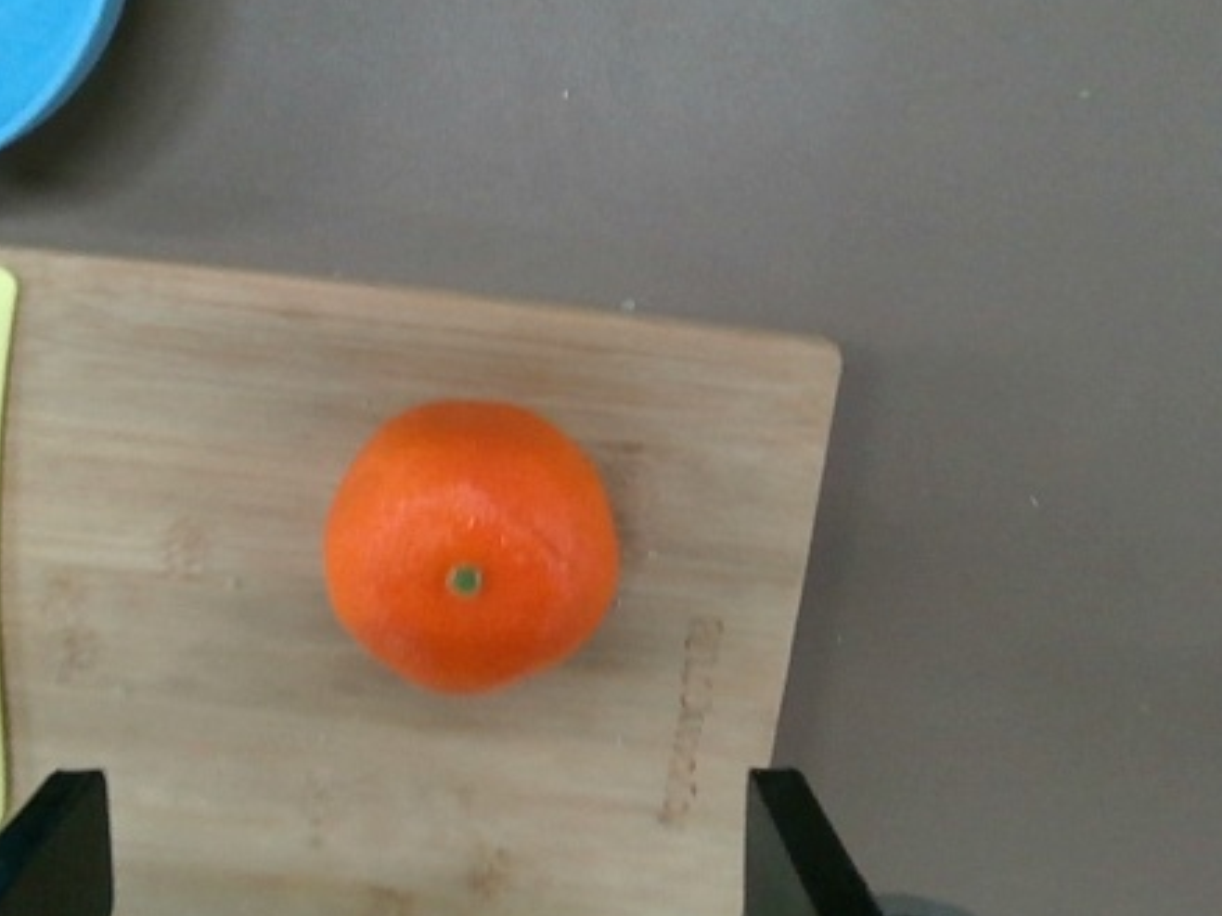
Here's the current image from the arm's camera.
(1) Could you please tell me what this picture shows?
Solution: The picture shows an orange citrus fruit with a small green stem spot resting on a wooden board, with dark gripper fingers at the bottom edge.
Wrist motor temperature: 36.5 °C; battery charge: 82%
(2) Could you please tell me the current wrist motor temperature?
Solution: The wrist motor temperature is 36.5 °C.
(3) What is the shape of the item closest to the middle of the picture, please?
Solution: Round, slightly uneven
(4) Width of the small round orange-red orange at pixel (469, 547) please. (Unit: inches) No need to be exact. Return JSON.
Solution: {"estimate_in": 3}
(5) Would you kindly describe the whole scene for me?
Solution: An orange citrus fruit sits on a light wooden board, which lies on a plain grey-brown surface. Part of a blue object with a curved edge is visible in the top left corner, and a thin yellow-green edge shows along the left side. Two dark gripper fingers reach in from the bottom of the view.
